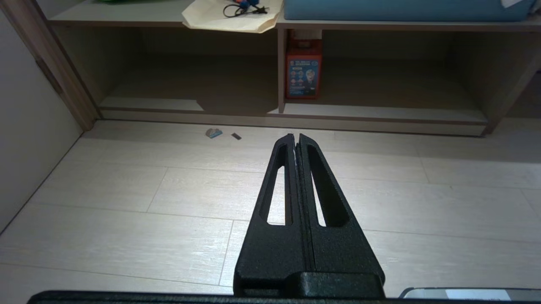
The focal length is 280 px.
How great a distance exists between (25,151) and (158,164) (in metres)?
0.42

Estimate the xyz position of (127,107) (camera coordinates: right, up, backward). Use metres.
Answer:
(-0.613, 0.199, -1.154)

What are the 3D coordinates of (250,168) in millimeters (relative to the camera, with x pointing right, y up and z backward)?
(-76, -52, -994)

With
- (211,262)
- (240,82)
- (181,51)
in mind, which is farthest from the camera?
(181,51)

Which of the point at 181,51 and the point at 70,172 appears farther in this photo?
the point at 181,51

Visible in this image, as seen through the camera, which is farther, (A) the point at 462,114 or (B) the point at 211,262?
(A) the point at 462,114

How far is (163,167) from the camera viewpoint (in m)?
1.01

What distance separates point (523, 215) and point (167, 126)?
4.260ft

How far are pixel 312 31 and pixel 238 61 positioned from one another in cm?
44.9

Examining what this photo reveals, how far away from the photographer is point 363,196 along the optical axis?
0.90m

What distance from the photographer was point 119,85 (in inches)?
50.12

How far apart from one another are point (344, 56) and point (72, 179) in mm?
1304

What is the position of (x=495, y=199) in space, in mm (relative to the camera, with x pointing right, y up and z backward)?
(722, -146, -879)

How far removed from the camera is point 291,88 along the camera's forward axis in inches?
44.20

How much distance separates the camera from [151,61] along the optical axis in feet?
4.66

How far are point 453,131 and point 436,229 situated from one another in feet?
1.53

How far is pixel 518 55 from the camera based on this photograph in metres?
0.91

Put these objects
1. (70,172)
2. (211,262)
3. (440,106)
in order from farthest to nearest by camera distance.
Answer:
(440,106)
(70,172)
(211,262)

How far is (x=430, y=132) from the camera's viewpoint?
42.75 inches

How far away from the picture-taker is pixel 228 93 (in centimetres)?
120.3

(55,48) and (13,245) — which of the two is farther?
(55,48)

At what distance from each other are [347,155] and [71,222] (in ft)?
3.13

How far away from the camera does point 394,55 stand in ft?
4.51
